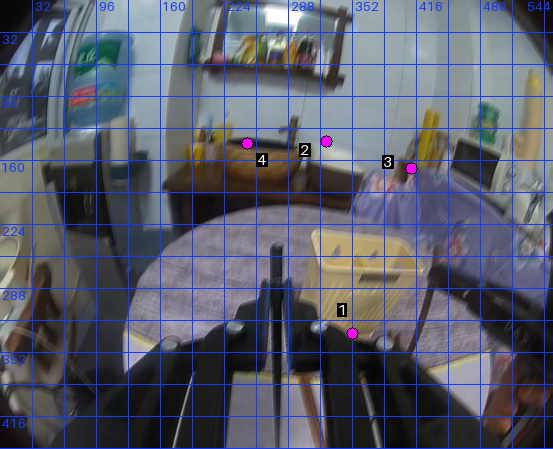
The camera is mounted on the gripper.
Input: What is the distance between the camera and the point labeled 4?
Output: around 1004 mm
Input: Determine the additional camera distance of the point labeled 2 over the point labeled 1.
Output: around 850 mm
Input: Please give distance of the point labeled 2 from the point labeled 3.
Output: around 522 mm
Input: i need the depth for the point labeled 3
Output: around 1001 mm
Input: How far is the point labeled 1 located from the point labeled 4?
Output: around 979 mm
